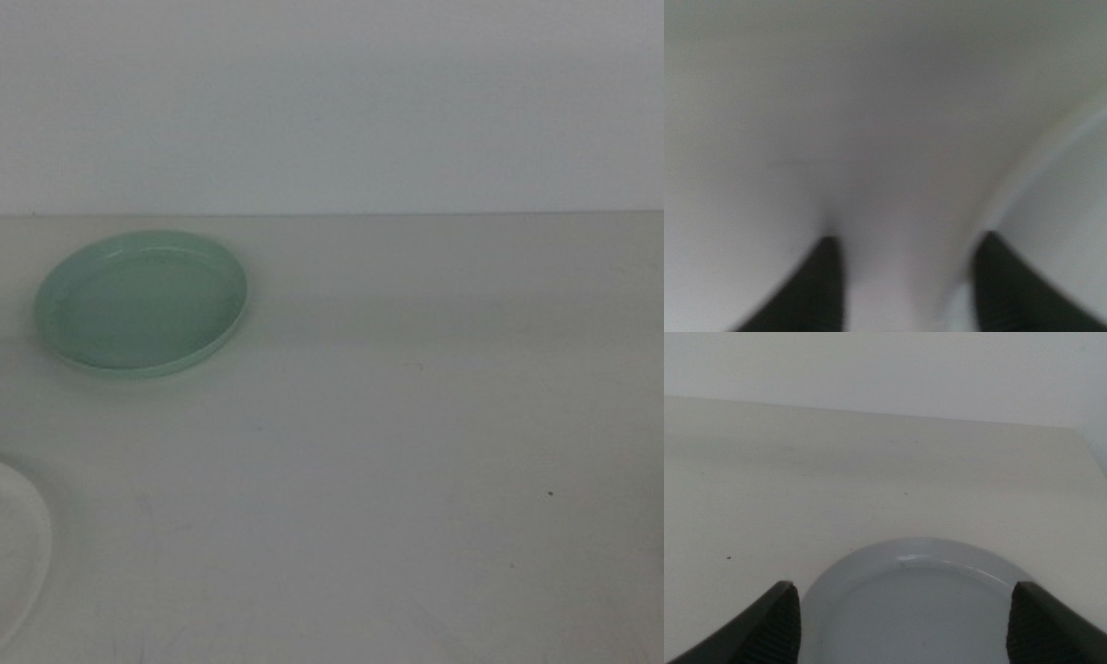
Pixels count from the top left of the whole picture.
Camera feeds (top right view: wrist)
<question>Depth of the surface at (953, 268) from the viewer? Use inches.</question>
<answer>4.7 inches</answer>
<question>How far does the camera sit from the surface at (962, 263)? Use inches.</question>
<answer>4.6 inches</answer>
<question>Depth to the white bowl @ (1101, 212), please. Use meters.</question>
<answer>0.115 meters</answer>
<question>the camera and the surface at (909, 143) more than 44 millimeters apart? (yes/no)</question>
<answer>yes</answer>
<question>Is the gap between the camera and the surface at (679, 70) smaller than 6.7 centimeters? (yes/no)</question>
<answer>no</answer>
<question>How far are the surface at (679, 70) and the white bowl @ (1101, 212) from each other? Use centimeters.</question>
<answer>11.4 centimeters</answer>
